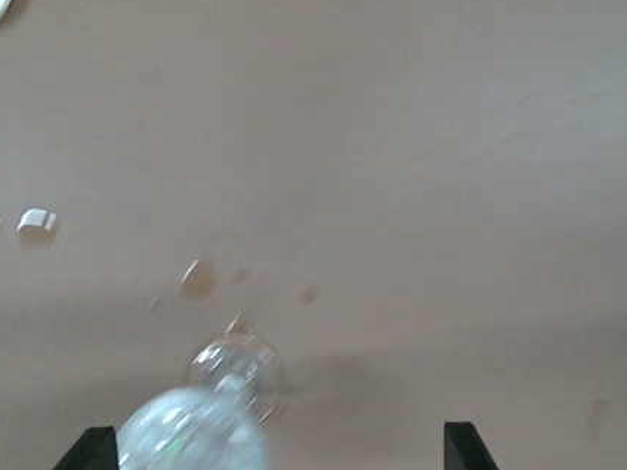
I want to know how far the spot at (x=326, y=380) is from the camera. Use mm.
It's 418mm away.
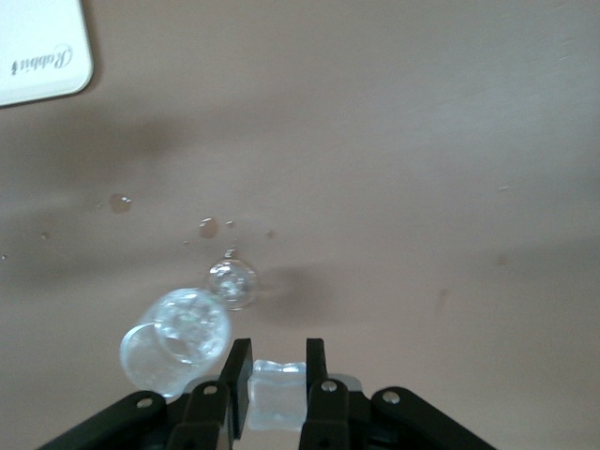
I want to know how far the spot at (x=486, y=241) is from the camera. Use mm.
It's 431mm away.
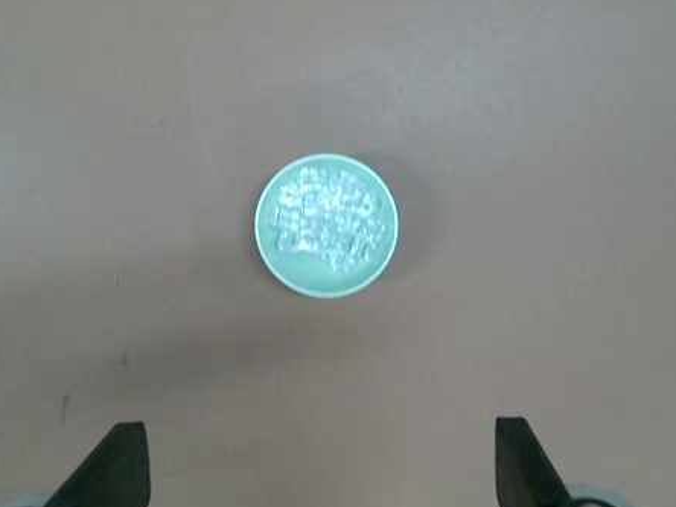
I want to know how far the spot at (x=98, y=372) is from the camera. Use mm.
It's 638mm away.
